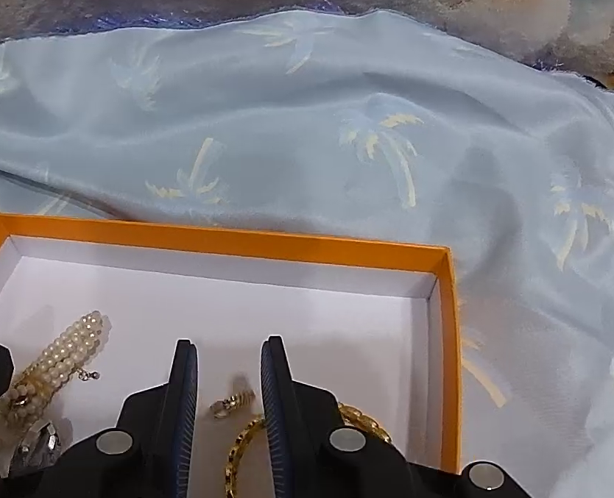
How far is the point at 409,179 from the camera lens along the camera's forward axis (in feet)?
0.644

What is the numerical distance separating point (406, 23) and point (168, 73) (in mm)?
127

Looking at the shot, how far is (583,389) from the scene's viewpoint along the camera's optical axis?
14.2 cm

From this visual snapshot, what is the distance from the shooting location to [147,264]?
19.0 centimetres

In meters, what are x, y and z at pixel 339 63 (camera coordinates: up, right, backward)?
(0.087, 0.017, -0.205)

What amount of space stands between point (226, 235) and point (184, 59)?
107 mm

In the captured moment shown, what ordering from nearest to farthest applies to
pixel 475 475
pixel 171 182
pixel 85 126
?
pixel 475 475
pixel 171 182
pixel 85 126

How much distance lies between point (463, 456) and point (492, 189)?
0.110 metres

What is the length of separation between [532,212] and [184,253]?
14.9cm

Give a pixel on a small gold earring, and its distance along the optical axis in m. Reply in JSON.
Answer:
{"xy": [232, 402], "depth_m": 0.157}

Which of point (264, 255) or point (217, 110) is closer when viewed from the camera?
point (264, 255)

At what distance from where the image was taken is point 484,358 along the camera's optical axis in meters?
0.161

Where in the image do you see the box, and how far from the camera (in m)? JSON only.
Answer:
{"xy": [444, 360], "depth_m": 0.149}

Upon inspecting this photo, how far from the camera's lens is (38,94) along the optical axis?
220 mm

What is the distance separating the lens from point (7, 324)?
0.575 ft

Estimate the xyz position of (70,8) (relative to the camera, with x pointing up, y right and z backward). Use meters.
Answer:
(0.161, -0.150, -0.241)

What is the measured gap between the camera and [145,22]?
0.825 feet

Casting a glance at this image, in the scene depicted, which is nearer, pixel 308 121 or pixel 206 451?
pixel 206 451

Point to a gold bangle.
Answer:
(233, 465)

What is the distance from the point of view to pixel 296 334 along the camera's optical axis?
17.5cm
